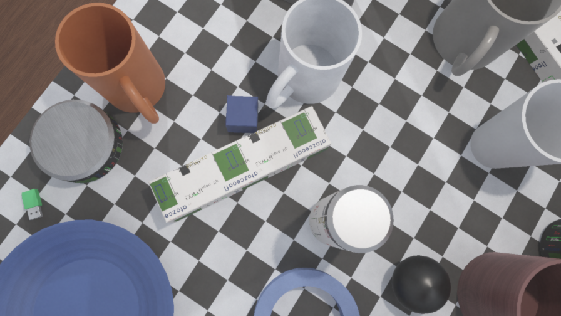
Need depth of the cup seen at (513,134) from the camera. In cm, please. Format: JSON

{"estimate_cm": 37.9}

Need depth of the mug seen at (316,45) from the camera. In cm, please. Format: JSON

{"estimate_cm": 48.1}

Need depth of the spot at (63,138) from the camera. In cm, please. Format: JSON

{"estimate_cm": 41.9}

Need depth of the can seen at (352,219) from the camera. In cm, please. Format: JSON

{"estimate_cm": 32.0}

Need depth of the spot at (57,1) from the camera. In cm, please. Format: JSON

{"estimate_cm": 134.8}

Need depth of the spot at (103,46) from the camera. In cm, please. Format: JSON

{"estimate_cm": 42.8}

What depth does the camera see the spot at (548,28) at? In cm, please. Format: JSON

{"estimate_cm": 46.2}

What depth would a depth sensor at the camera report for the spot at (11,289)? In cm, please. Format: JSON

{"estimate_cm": 41.2}

